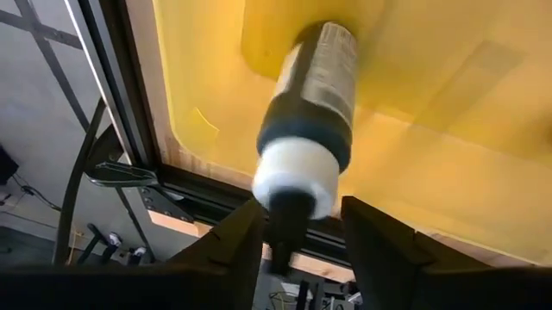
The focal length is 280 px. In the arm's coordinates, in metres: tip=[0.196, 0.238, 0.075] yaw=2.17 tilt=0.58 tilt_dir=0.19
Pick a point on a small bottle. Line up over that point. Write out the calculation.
Small bottle: pixel (305, 134)
Spot straight below the gripper: (334, 77)
Gap right in the image ≈ -0.003 m
Gap up in the image ≈ 0.033 m (measured parallel to the ground, though from here the point appears below the landing spot)
Image right, in the arm's axes = (cos(yaw), sin(yaw)) = (cos(2.17), sin(2.17)) = (-0.564, 0.826)
Image up, in the arm's axes = (-sin(yaw), cos(yaw)) = (-0.826, -0.564)
Move = gap right × image right + gap up × image up = -0.003 × (-0.564, 0.826) + 0.033 × (-0.826, -0.564) = (-0.026, -0.021) m
Goal = tip + move = (0.196, 0.238) + (-0.026, -0.021) = (0.170, 0.217) m
Distance to move = √((-0.026)² + (-0.021)²) = 0.033 m
Lined up before the move (within 0.02 m)? 0.033 ≥ 0.02, so no
